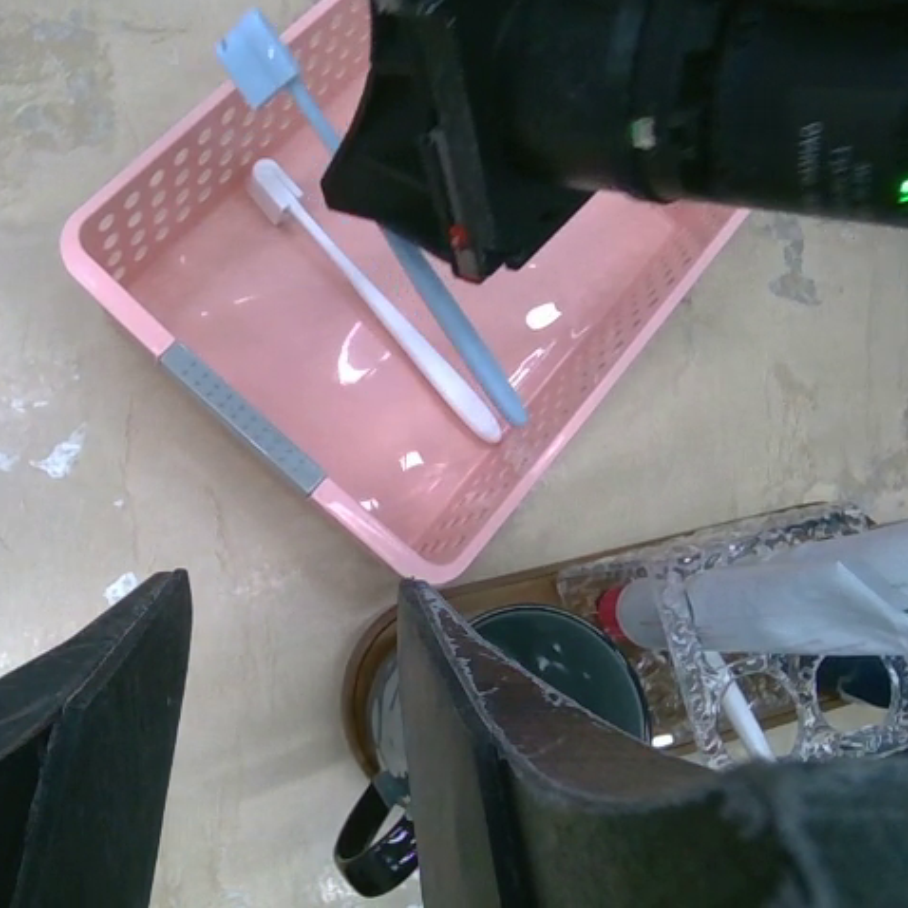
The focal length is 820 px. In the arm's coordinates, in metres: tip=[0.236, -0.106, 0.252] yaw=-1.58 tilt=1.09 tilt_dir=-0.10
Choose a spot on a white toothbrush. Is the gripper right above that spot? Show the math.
White toothbrush: at (274, 190)
Where the gripper would land: (229, 635)
Offset right in the picture ≈ 0.013 m
Offset up in the picture ≈ 0.215 m
Picture right, in the arm's axes = (cos(yaw), sin(yaw)) = (cos(-1.58), sin(-1.58)) = (-0.009, -1.000)
Picture up, in the arm's axes = (-sin(yaw), cos(yaw)) = (1.000, -0.009)
Move = offset right × picture right + offset up × picture up = 0.013 × (-0.009, -1.000) + 0.215 × (1.000, -0.009) = (0.215, -0.015) m
Target = tip + move = (0.236, -0.106) + (0.215, -0.015) = (0.451, -0.121) m
Distance to move = √(0.215² + (-0.015)²) = 0.216 m
Lined up (within 0.02 m)? 0.216 ≥ 0.02, so no
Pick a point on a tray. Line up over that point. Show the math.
Tray: at (213, 282)
Where the gripper would land: (229, 635)
Offset right in the picture ≈ -0.015 m
Offset up in the picture ≈ 0.174 m
Picture right, in the arm's axes = (cos(yaw), sin(yaw)) = (cos(-1.58), sin(-1.58)) = (-0.009, -1.000)
Picture up, in the arm's axes = (-sin(yaw), cos(yaw)) = (1.000, -0.009)
Move = offset right × picture right + offset up × picture up = -0.015 × (-0.009, -1.000) + 0.174 × (1.000, -0.009) = (0.174, 0.013) m
Target = tip + move = (0.236, -0.106) + (0.174, 0.013) = (0.410, -0.093) m
Distance to move = √(0.174² + 0.013²) = 0.174 m
Lined up to begin with (within 0.02 m)? 0.174 ≥ 0.02, so no
